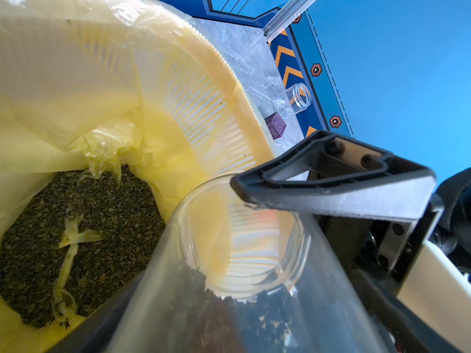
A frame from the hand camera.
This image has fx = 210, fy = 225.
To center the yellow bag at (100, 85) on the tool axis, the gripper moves 131 mm to the left and 66 mm up.
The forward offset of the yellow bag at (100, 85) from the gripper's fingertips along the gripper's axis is 122 mm.
